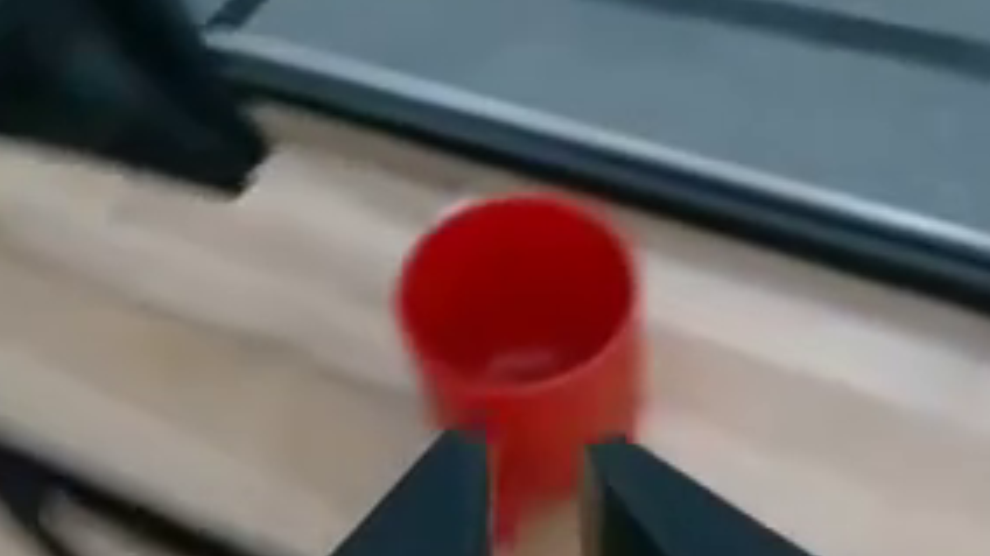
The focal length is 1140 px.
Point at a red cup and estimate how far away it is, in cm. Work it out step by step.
Pixel: (515, 284)
Opposite edges: (430, 400), (637, 297)
Size in the image = sqrt((637 - 430)^2 + (400 - 297)^2) = 231 px
Actual size: about 8.3 cm
Depth = focal length * actual size / size in the image = 1140 * 8.3 / 231 = 41.0 cm
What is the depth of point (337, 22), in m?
2.088
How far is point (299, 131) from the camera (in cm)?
60.4
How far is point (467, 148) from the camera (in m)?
0.566
